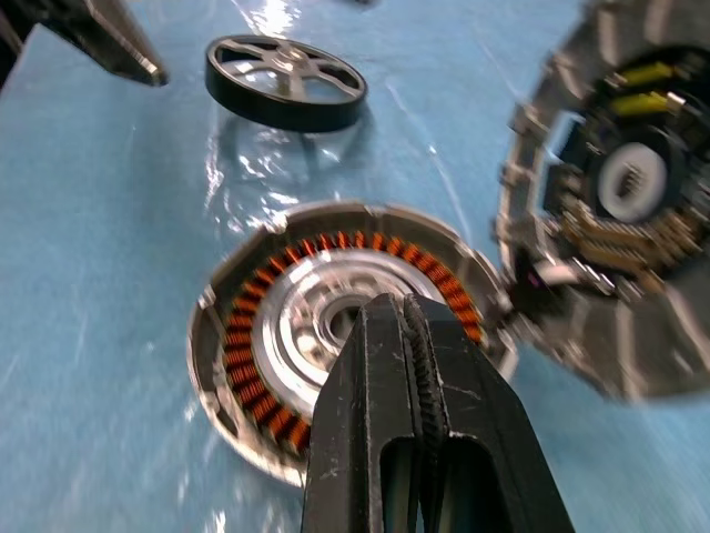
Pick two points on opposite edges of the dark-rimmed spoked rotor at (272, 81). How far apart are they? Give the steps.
Real size ≈ 7.8 cm
Opposite edges: (206, 68), (362, 100)
Size in the image = √((362 − 206)² + (100 − 68)²) = 159 px
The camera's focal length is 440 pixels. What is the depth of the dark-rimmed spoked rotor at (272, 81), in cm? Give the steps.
Distance from the camera = focal length × real size ÷ size in the image = 440 × 7.8 ÷ 159 = 21.6 cm
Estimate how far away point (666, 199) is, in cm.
8.8
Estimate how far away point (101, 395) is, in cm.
14.6
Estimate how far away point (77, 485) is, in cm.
12.9
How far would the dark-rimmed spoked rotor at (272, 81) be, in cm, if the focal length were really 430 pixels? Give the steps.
Distance from the camera = focal length × real size ÷ size in the image = 430 × 7.8 ÷ 159 = 21.1 cm
